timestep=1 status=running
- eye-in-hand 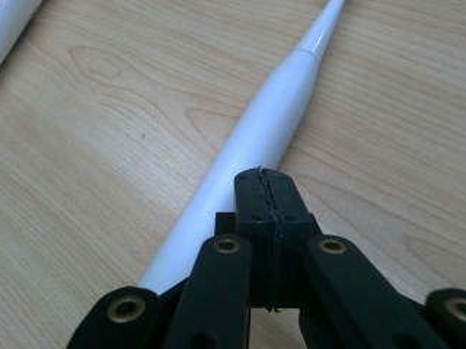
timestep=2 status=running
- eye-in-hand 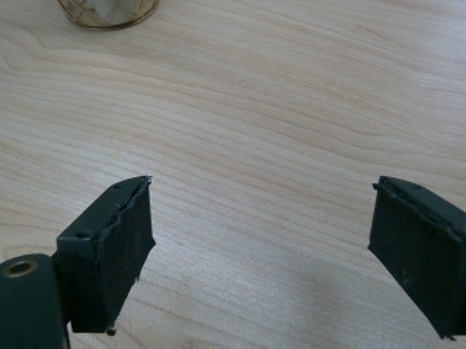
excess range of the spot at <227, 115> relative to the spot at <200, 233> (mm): 37
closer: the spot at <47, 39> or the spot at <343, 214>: spot at <343, 214>
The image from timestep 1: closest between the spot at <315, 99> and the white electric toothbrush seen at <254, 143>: white electric toothbrush seen at <254, 143>
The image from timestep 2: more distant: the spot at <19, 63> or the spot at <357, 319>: spot at <19, 63>
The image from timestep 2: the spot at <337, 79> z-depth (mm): 193
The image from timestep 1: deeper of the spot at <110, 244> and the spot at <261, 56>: spot at <261, 56>
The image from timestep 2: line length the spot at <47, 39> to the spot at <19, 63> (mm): 26
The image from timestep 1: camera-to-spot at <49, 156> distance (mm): 166
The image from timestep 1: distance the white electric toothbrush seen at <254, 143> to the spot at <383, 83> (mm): 77
